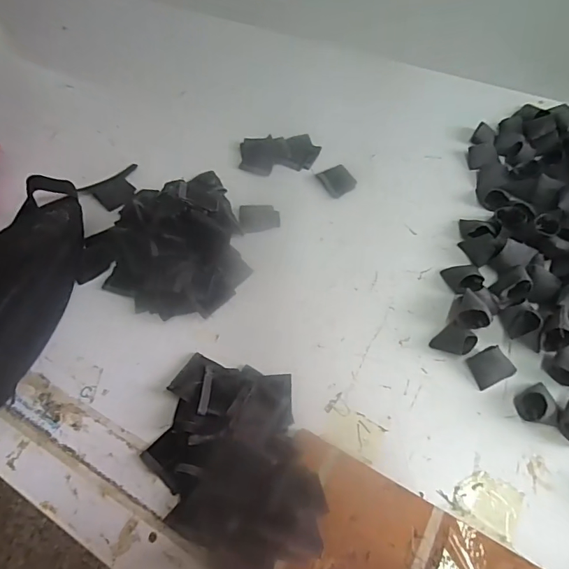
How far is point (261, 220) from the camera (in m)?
0.585
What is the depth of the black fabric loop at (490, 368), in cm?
44.7
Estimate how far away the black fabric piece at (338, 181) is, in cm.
62.5
